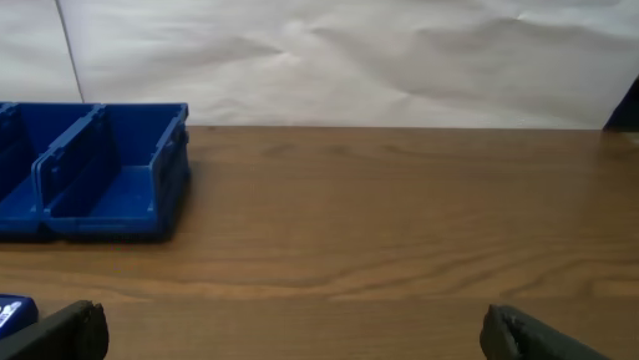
i need the depth for point (9,46)
I need it in inches.
Answer: In camera coordinates, point (9,46) has a depth of 20.2 inches.
i need the depth for point (498,62)
I need it in inches.
Answer: In camera coordinates, point (498,62) has a depth of 22.8 inches.
i need the depth for point (431,209)
I need it in inches.
Answer: In camera coordinates, point (431,209) has a depth of 17.2 inches.
i need the depth for point (592,25)
I need it in inches.
Answer: In camera coordinates, point (592,25) has a depth of 21.9 inches.
i need the depth for point (456,184)
I need it in inches.
Answer: In camera coordinates, point (456,184) has a depth of 19.0 inches.
i need the depth for point (254,262)
I need it in inches.
Answer: In camera coordinates, point (254,262) has a depth of 13.9 inches.
distance point (431,209) and point (406,309)
I need it in inches.
Answer: As the crow flies, point (431,209) to point (406,309) is 5.8 inches.
